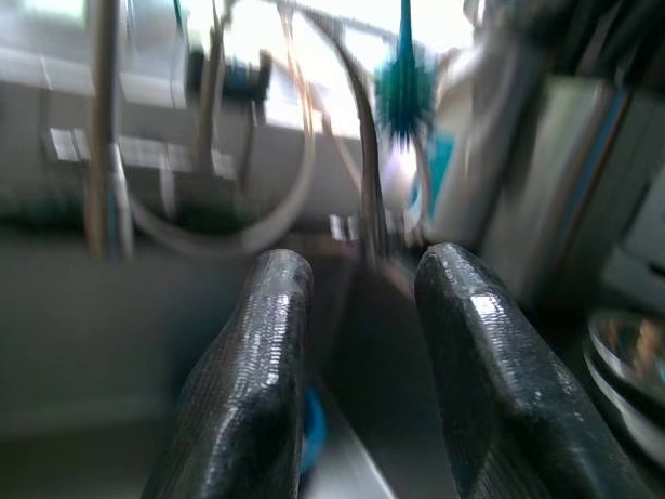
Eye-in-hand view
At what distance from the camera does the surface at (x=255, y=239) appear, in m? The depth is 0.483 m.
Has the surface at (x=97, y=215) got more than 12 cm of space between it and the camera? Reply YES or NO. YES
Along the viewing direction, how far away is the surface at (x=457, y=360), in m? I'd estimate 0.073 m.
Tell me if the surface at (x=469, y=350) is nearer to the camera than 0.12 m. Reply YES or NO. YES
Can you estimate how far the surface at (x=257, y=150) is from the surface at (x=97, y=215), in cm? Roughly 24.2 cm in a straight line.
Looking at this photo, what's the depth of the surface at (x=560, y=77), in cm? Depth: 41.9 cm.
